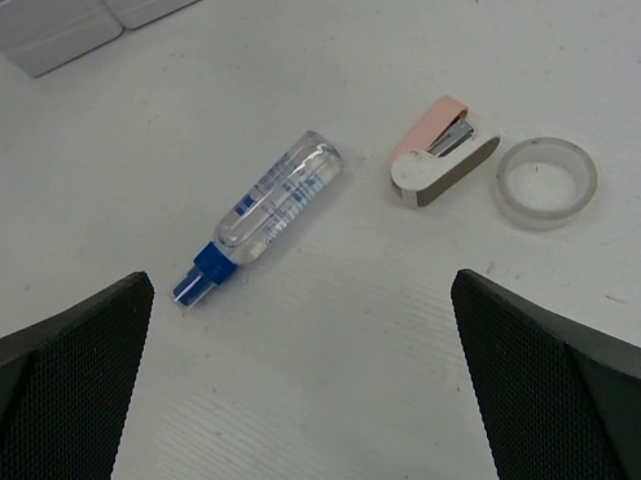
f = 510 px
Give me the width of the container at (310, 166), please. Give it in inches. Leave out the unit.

1.2

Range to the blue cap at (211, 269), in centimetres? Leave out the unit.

29.7

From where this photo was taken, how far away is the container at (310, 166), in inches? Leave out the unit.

12.1

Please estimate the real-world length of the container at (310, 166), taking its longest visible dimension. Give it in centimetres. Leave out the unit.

13.1

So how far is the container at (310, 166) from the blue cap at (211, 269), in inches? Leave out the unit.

3.3

